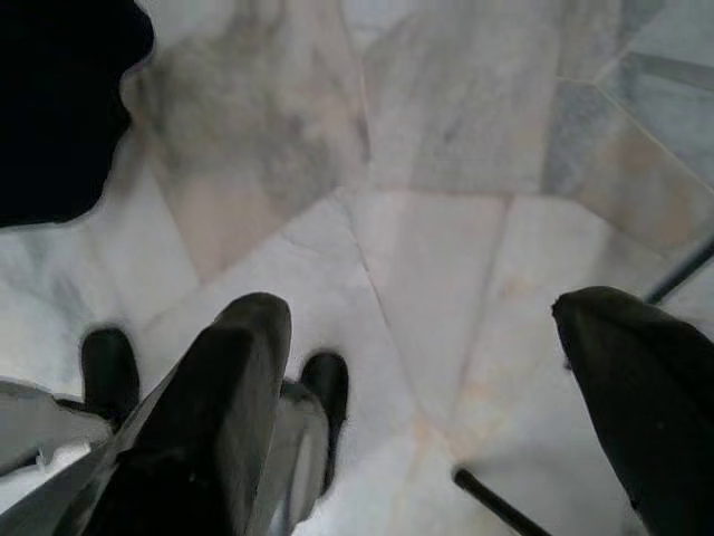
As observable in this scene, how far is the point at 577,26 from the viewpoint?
0.610 m

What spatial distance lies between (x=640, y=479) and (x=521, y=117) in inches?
24.15

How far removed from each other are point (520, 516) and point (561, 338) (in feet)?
1.695

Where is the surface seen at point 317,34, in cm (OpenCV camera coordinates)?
(-5.2, -30.6, 60.6)

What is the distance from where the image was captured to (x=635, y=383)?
0.073 meters

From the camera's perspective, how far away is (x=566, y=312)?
0.097 m

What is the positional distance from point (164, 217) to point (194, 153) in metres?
0.095

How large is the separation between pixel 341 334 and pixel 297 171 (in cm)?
23.0

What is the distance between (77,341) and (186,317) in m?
0.152

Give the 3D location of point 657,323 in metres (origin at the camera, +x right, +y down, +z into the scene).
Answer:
(0.050, 0.010, 0.075)

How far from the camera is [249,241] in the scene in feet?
2.013

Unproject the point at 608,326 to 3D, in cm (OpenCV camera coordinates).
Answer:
(4.5, 1.2, 8.0)

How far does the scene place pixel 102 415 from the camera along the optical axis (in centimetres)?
57.6

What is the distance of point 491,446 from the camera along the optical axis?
0.625 meters

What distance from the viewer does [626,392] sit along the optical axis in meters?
0.075

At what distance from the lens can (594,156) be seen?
0.614 meters

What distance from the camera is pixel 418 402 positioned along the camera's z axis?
2.034ft

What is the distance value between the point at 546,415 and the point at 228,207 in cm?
52.4
